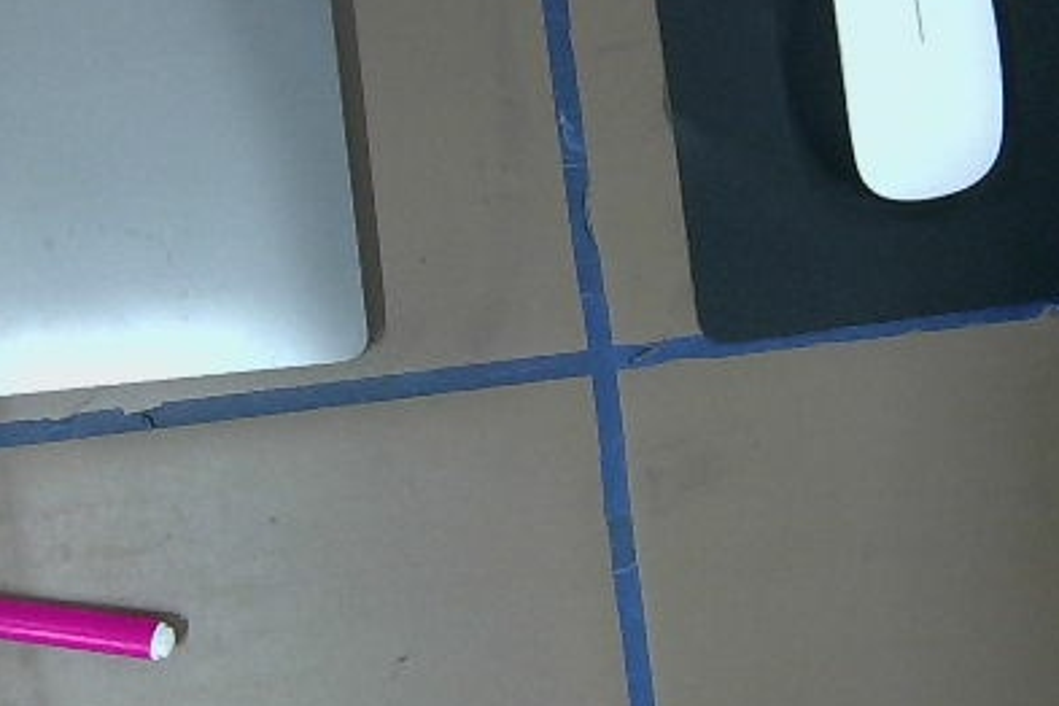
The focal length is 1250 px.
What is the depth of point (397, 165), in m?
0.49
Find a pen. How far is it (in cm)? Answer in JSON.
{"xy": [1, 621], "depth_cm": 49.7}
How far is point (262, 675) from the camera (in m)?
0.51
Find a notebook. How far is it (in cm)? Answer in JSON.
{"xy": [20, 111], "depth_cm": 48.5}
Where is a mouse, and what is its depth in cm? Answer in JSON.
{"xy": [914, 49], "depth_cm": 46.3}
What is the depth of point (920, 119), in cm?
46.6
